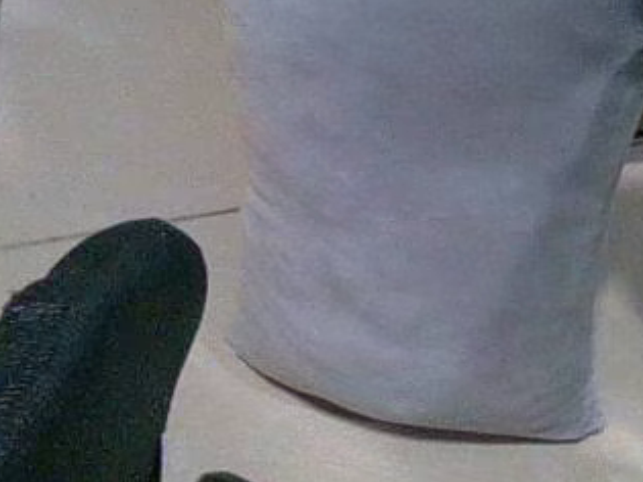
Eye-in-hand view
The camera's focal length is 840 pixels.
What depth does the camera see the spot at pixel [268, 170] at in cm? A rough figure will do. Digits only.
=> 47
Can you tell how far the spot at pixel [196, 266] is from the camera in cm? A rough figure will do. Digits only.
=> 10
How far is the spot at pixel [495, 276] from where the picture was taken in cm? A rough figure will do. Digits only.
=> 46
